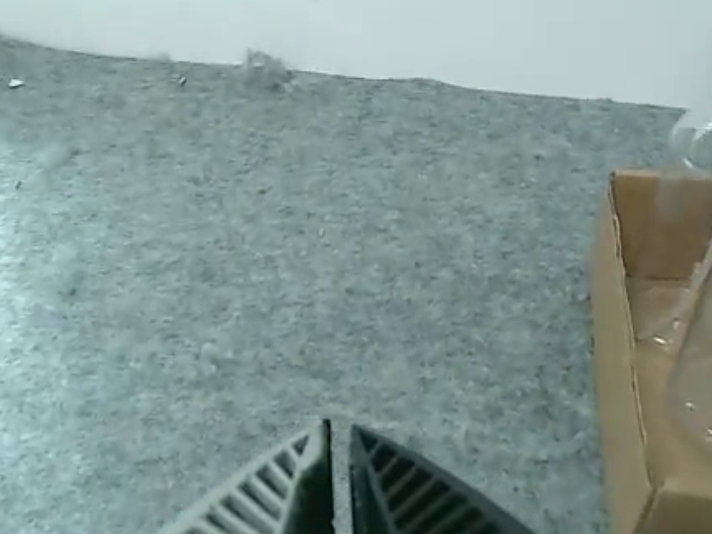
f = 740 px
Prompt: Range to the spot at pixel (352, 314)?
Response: Approx. 12.2 in

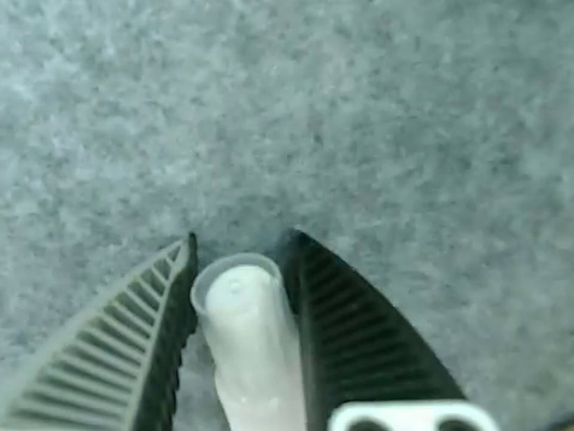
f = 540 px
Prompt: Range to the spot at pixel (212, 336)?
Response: Approx. 4.6 in

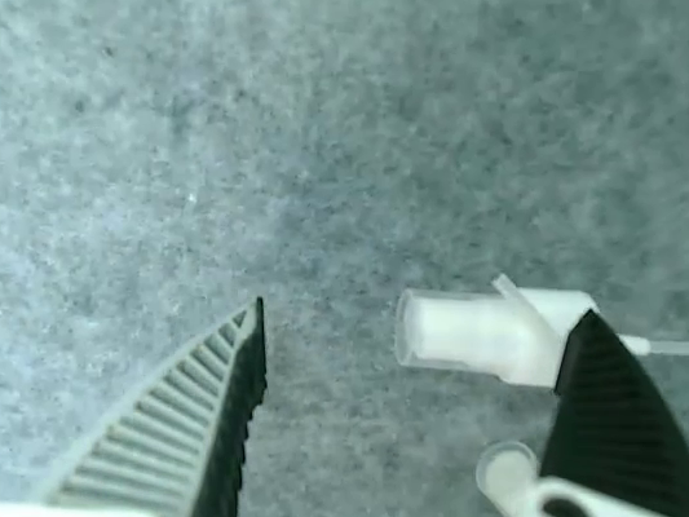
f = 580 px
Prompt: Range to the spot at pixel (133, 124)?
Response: Approx. 5.0 in

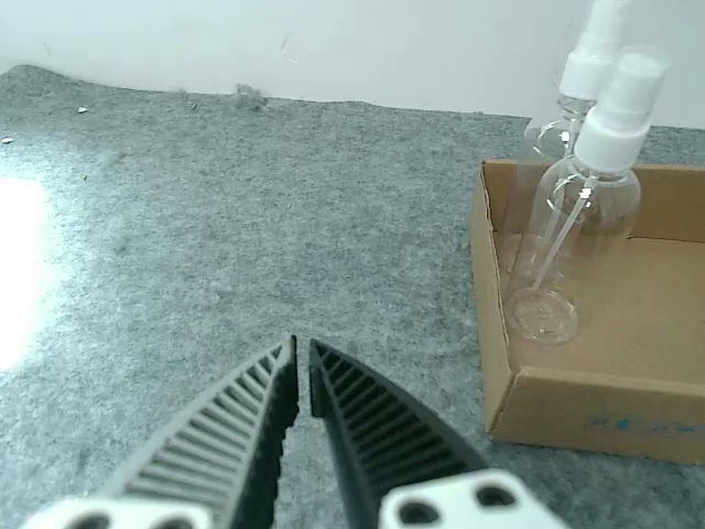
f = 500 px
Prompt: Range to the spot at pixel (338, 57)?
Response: Approx. 16.9 in

